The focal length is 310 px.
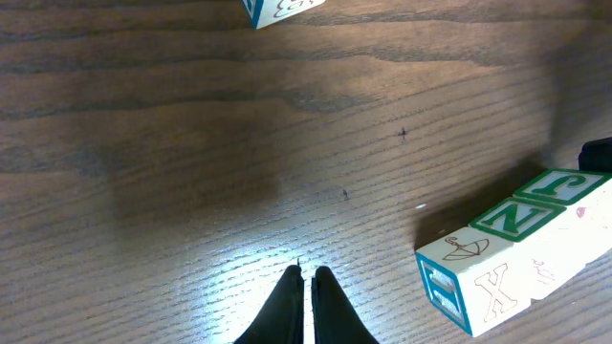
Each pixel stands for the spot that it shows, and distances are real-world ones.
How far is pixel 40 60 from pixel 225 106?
2.41 inches

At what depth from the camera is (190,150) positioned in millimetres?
118

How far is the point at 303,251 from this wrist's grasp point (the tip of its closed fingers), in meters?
0.037

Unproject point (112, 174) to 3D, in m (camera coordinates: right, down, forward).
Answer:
(-0.071, 0.001, 0.112)

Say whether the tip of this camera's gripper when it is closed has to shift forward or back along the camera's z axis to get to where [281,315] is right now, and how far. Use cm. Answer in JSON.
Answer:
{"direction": "back", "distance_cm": 3.1}

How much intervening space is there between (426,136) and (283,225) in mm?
76

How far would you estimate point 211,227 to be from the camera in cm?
12.2

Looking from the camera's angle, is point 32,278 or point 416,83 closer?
point 32,278

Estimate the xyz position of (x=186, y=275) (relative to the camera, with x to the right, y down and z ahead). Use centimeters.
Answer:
(-4.8, 4.1, 12.2)

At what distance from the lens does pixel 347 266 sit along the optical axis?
0.139 meters

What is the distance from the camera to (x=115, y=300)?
0.116 meters

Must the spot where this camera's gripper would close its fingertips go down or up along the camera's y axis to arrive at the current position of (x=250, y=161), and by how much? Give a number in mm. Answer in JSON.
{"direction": "up", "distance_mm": 38}

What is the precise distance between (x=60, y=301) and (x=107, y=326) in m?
0.019

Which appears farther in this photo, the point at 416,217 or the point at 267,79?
the point at 416,217

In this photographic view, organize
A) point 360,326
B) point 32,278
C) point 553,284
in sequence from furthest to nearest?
point 553,284, point 32,278, point 360,326

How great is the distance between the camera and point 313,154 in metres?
0.130

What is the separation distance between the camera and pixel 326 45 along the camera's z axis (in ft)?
0.416

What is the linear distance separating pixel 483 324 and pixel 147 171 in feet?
0.470

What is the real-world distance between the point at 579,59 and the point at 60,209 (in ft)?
0.810

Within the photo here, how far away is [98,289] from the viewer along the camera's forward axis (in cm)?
11.4

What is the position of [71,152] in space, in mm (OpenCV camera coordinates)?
(-83, -7, 108)

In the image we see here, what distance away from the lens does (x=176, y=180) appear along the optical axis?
0.117 meters

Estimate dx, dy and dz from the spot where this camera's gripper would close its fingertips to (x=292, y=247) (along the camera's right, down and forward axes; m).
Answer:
(-0.006, -0.002, 0.036)

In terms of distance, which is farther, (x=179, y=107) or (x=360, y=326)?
(x=179, y=107)

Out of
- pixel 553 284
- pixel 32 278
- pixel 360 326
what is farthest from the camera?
pixel 553 284

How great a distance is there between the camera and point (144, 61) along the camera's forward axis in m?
0.111
